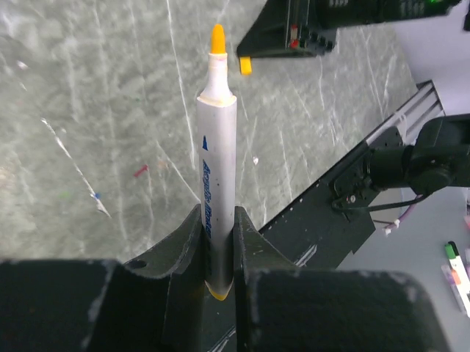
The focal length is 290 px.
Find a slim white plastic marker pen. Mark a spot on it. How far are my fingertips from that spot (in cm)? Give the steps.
Where the fingertips would meet: pixel (222, 212), depth: about 14.9 cm
Slim white plastic marker pen: pixel (216, 100), depth: about 8.4 cm
Ahead = object depth - fingertip depth = 8.4 - 14.9 = -6.5 cm
Right of the fingertips: about 0.1 cm
Down from the fingertips: about -4.0 cm
Distance = sqrt(ahead^2 + right^2 + down^2) = sqrt((-6.5)^2 + 0.1^2 + (-4.0)^2) = 7.6 cm
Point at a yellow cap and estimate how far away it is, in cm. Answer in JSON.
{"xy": [245, 61], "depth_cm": 34.5}
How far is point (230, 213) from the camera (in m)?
0.107
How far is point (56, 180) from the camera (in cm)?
24.4
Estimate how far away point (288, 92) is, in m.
0.388
